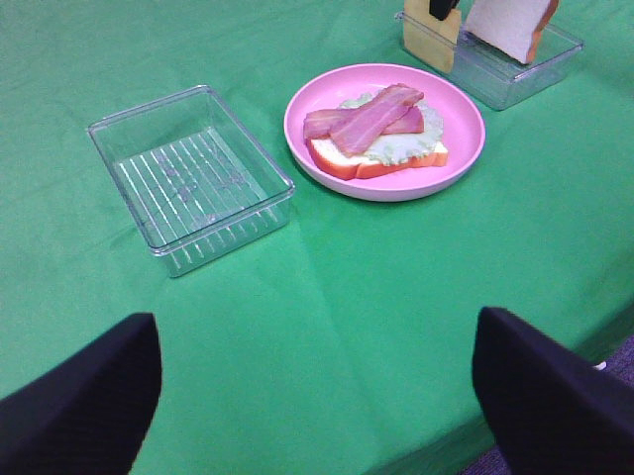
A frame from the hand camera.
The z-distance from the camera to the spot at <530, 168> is 516 mm.
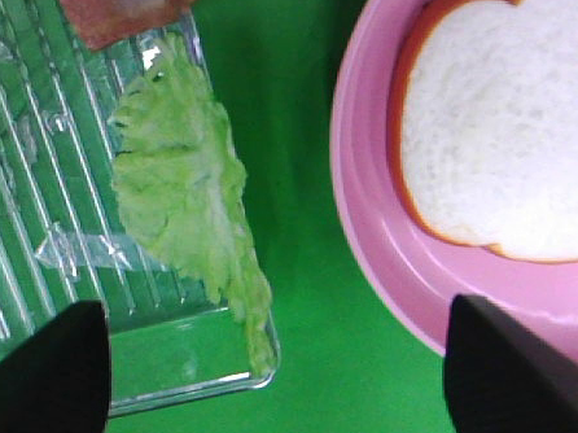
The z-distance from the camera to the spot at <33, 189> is 252 mm.
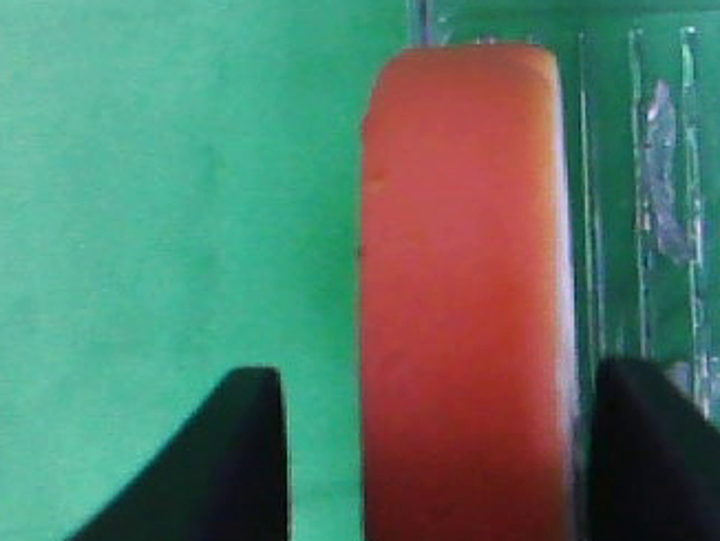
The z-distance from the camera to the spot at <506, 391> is 103 mm.
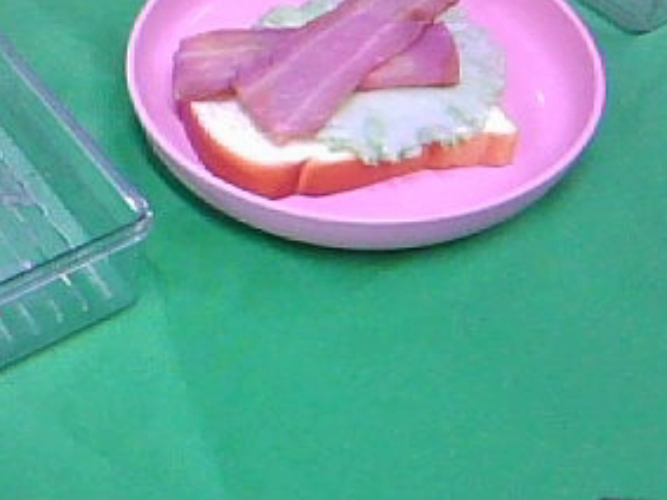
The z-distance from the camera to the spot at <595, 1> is 615 mm.
